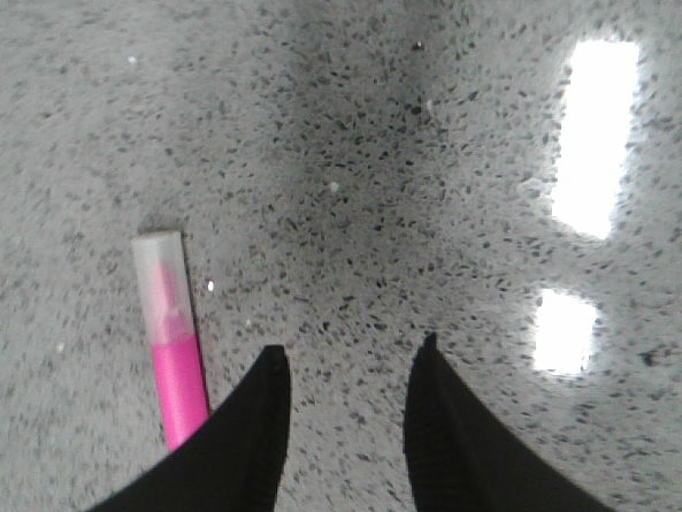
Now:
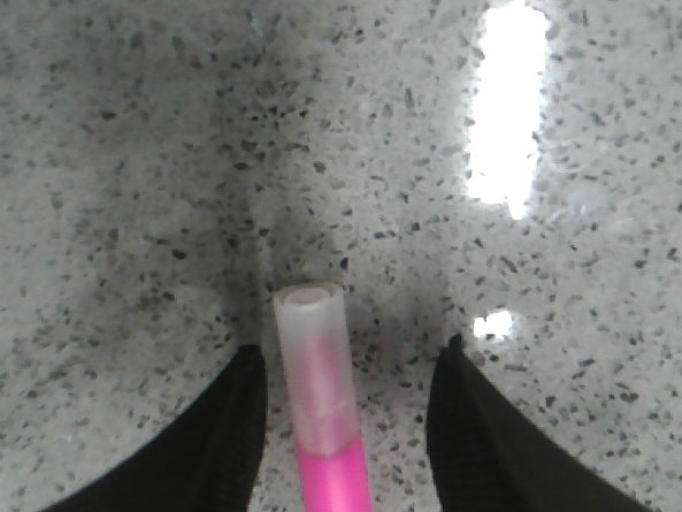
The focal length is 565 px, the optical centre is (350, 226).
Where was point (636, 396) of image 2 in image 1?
[383, 325]
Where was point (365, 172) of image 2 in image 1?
[198, 157]
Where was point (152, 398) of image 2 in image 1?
[73, 307]
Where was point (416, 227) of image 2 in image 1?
[232, 196]
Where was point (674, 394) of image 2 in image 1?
[409, 325]
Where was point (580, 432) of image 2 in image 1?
[346, 350]
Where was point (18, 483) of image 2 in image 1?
out of view
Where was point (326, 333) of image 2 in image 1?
[165, 262]
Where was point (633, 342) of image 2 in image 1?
[377, 284]
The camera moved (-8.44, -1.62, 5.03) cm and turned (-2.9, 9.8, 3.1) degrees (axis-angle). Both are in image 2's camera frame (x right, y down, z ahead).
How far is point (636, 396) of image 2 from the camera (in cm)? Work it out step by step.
In image 1: (383, 325)
Lens distortion: small
Corrected for the turn = (383, 325) rotated by (2.9, -9.8, -3.1) degrees = (291, 297)
Parallax in x = 291 - 636 = -345 px
Pixels from centre = 291 - 350 = -59 px
Depth = (focal length * move right - pixels from centre * move ahead) / parallax = (565 * (-8.44) - (-59) * 5.03) / (-345) = (-4768.6 - (-296.77)) / (-345) = -4471.83 / (-345) = 13.0 cm
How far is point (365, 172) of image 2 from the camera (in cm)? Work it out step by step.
In image 1: (198, 157)
Lens distortion: small
Corrected for the turn = (198, 157) rotated by (2.9, -9.8, -3.1) degrees = (82, 134)
Parallax in x = 82 - 365 = -283 px
Pixels from centre = 82 - 350 = -268 px
Depth = (focal length * move right - pixels from centre * move ahead) / parallax = (565 * (-8.44) - (-268) * 5.03) / (-283) = (-4768.6 - (-1348.04)) / (-283) = -3420.56 / (-283) = 12.1 cm
